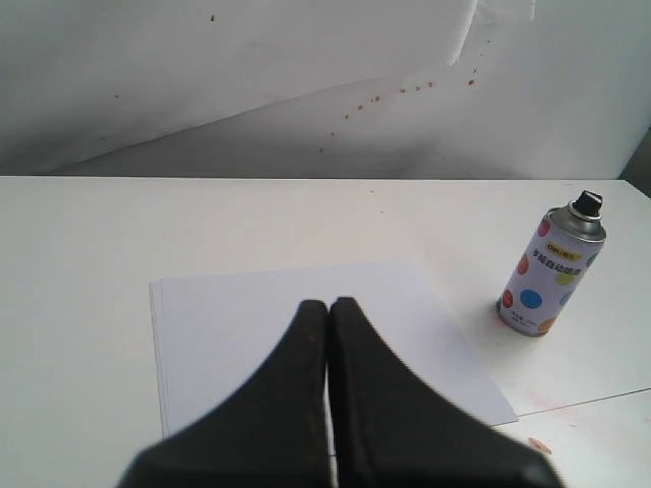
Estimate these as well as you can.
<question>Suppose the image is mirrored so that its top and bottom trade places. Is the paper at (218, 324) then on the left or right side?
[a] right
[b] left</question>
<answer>b</answer>
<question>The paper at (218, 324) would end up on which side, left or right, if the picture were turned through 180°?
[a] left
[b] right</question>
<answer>b</answer>
